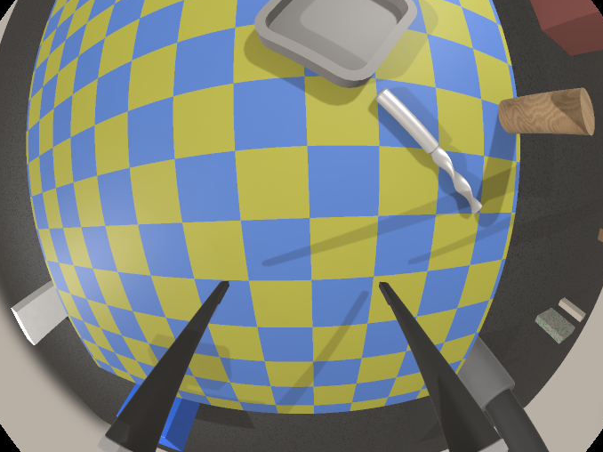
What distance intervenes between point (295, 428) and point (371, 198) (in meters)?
1.992

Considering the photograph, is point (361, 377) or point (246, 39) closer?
point (246, 39)

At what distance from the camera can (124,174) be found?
0.139 metres

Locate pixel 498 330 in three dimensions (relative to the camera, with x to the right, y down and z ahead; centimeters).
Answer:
(132.6, 71.4, 100.1)

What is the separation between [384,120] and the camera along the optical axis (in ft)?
0.418

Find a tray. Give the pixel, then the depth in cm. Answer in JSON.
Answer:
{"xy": [336, 27], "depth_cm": 10.6}

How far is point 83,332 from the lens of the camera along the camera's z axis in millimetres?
204

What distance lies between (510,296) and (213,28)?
5.504ft

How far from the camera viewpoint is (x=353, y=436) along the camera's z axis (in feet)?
4.479

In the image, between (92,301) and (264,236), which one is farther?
(92,301)

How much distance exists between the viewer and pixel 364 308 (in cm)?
16.7

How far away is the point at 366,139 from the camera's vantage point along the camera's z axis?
0.432 feet

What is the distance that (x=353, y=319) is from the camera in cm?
17.1

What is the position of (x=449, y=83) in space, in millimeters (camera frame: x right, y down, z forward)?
(107, -103, 116)

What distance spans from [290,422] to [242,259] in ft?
5.968

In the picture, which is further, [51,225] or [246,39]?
[51,225]

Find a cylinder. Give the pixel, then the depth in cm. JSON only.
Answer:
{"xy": [528, 121], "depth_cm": 9.0}

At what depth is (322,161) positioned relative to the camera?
136mm

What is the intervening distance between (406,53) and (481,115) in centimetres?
7.5
